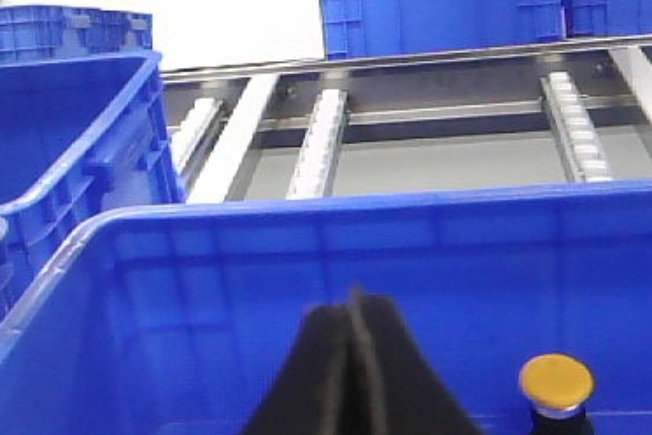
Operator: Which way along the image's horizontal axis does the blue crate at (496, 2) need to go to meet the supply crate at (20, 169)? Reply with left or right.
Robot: left
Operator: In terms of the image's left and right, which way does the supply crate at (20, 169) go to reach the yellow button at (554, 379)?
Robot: right
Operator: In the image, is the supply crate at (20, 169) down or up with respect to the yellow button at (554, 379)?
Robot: up
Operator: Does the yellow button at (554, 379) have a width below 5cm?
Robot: yep
